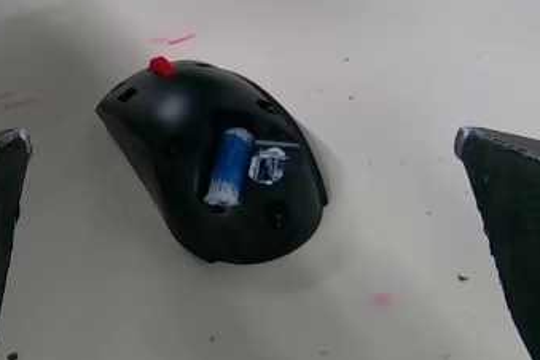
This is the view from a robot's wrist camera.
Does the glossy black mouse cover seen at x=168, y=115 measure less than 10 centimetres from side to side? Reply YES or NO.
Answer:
YES
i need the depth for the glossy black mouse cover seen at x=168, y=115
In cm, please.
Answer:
approximately 23.3 centimetres
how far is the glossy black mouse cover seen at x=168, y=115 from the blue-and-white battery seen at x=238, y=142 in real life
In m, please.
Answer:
approximately 0.030 metres
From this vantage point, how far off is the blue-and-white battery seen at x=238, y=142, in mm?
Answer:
approximately 218 millimetres
